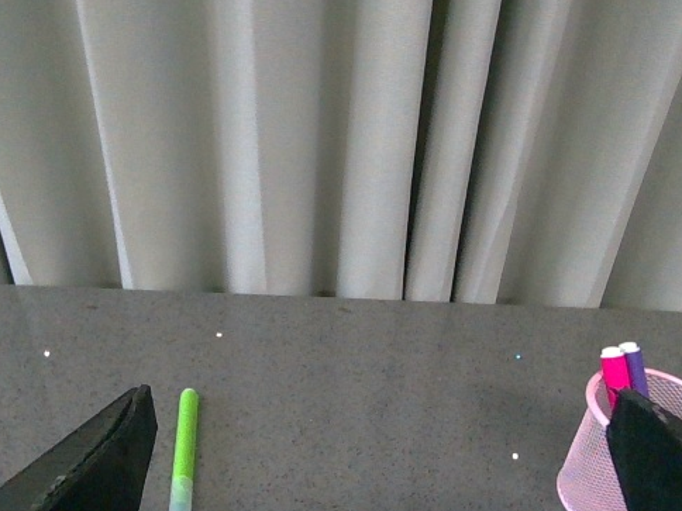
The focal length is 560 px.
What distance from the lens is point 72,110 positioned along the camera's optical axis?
1.912ft

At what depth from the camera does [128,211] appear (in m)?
0.597

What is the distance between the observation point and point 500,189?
1.945ft

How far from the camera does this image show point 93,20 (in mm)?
501

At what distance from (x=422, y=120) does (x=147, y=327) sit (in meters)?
0.359

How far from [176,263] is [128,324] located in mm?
98

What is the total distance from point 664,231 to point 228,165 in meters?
0.502

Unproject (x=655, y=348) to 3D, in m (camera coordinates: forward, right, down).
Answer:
(0.613, 0.343, 0.102)

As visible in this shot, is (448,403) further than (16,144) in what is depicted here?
No

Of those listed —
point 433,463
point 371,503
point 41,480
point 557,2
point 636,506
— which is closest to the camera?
point 41,480

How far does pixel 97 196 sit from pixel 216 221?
0.134 m

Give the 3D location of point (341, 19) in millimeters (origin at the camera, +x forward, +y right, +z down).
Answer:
(545, 0, -223)

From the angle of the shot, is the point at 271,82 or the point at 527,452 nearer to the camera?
the point at 527,452

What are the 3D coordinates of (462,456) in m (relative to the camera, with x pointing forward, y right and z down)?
(0.454, 0.100, 0.166)

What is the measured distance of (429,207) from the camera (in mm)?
610

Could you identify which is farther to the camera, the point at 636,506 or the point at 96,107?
the point at 96,107

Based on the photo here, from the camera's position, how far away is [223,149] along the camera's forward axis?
23.68 inches

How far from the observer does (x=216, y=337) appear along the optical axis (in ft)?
1.904

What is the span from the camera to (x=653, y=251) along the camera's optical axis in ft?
2.215

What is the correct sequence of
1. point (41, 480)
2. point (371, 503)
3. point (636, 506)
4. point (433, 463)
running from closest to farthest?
point (41, 480), point (636, 506), point (371, 503), point (433, 463)

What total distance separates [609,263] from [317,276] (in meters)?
0.337

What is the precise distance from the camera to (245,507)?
1.297 feet

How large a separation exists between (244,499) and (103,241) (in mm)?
386
